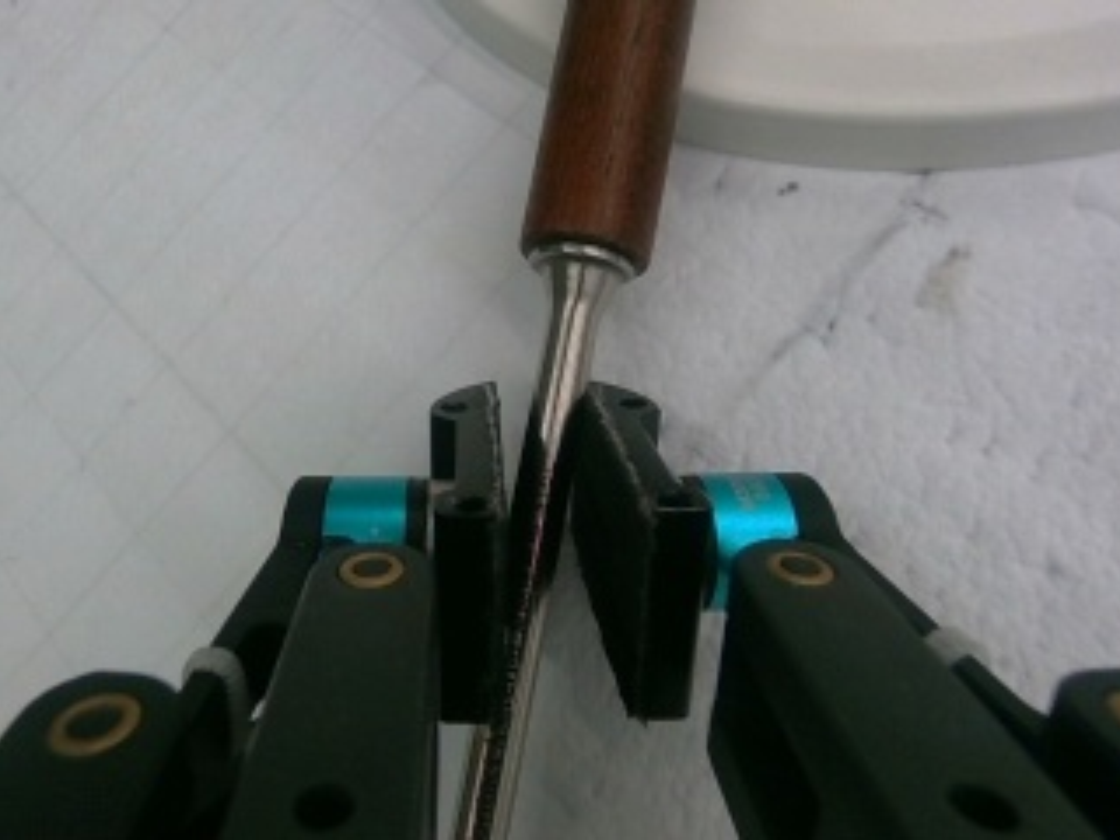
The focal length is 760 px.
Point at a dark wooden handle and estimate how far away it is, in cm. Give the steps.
Location: (624, 36)
Opposite edges: (547, 116), (671, 139)
Size in the image = sqrt((671 - 547)^2 + (139 - 116)^2) = 126 px
Real size: about 1.4 cm
Distance from the camera = focal length * real size / size in the image = 760 * 1.4 / 126 = 8.4 cm
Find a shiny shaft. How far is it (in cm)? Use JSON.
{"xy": [586, 271], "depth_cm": 8.5}
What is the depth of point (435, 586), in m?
0.066
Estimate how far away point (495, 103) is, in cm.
13.1
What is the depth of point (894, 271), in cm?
10.5
